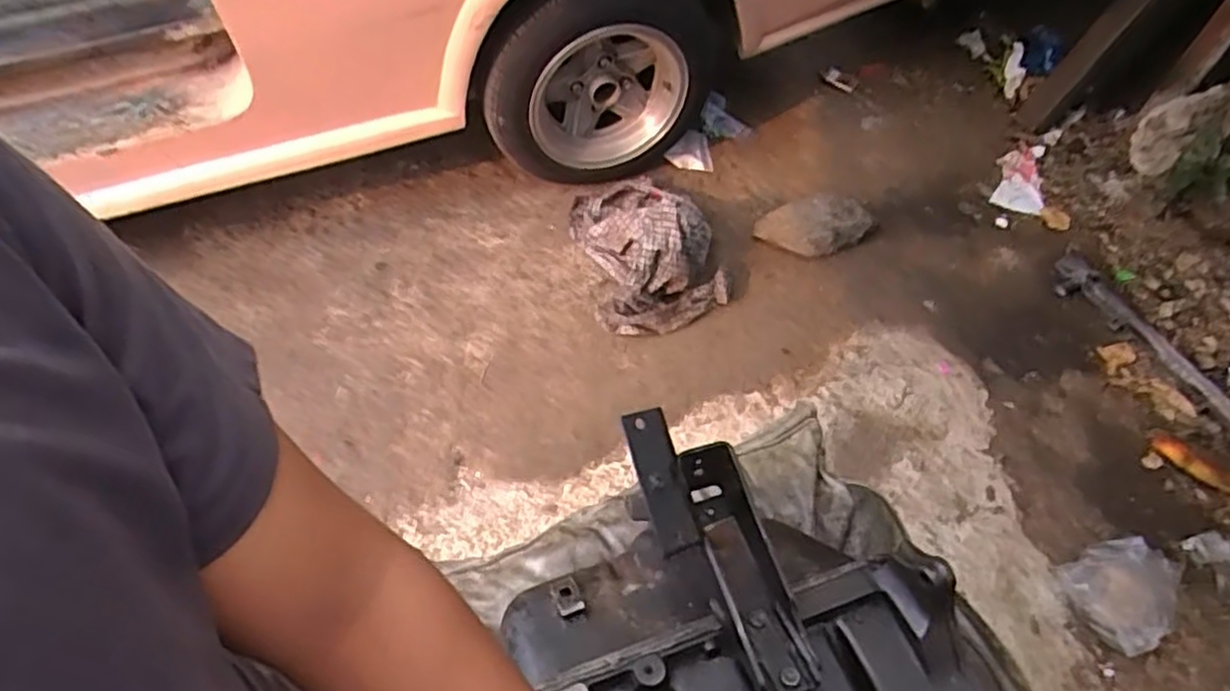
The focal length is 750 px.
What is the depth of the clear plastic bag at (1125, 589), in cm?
129.3
